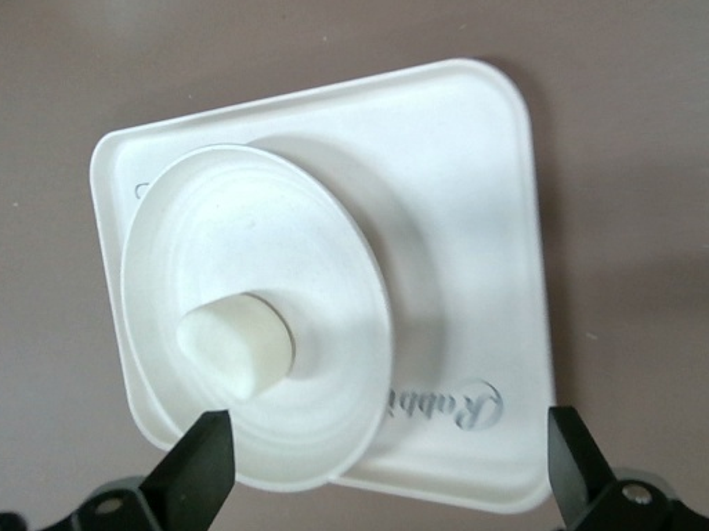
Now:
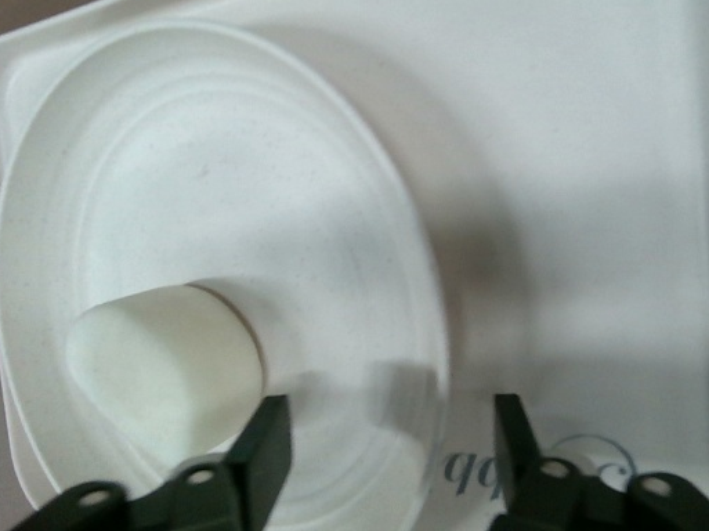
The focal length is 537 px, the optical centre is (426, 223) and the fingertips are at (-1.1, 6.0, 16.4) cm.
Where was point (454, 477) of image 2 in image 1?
[406, 407]
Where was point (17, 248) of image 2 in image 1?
[134, 269]
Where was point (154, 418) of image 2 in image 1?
[232, 373]
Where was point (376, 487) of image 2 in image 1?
[359, 412]
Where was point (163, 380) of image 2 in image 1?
[237, 352]
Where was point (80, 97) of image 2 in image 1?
[173, 179]
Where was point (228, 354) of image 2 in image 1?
[273, 336]
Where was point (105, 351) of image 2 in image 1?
[203, 336]
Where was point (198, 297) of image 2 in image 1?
[252, 302]
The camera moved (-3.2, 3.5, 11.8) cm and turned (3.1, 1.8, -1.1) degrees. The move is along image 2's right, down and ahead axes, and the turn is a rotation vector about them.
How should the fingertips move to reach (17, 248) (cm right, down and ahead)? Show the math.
In image 1: (134, 269)
Lens distortion: small
Without the rotation = (134, 269) rotated by (-3.1, -1.8, 1.1) degrees = (109, 294)
Shift in x = 109 - 17 = 92 px
Pixels from centre = 109 - 426 = -317 px
Depth = (focal length * move right - pixels from centre * move ahead) / shift = (537 * (-3.2) - (-317) * 11.8) / 92 = (-1718.4 - (-3740.6)) / 92 = 2022.2 / 92 = 22.0 cm
Right of the camera: about -17.0 cm
Down from the camera: about 1.0 cm
From the fingertips = (right, down, depth) - fingertips = (-17.0, 1.0, 22.0) - (-1.1, 6.0, 16.4) = (-15.9, -5.0, 5.6) cm
Is that point where the fingertips would close? no
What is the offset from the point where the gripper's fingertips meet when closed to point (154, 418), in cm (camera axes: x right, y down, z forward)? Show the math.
In image 1: (232, 373)
Lens distortion: small
Without the rotation = (232, 373) rotated by (-3.1, -1.8, 1.1) degrees = (206, 403)
Shift in x = 206 - 154 = 52 px
Pixels from centre = 206 - 426 = -220 px
Depth = (focal length * move right - pixels from centre * move ahead) / shift = (537 * (-3.2) - (-220) * 11.8) / 52 = (-1718.4 - (-2596)) / 52 = 877.6 / 52 = 16.9 cm
Right of the camera: about -8.7 cm
Down from the camera: about 6.2 cm
From the fingertips = (right, down, depth) - fingertips = (-8.7, 6.2, 16.9) - (-1.1, 6.0, 16.4) = (-7.6, 0.2, 0.5) cm
Is that point where the fingertips would close? no
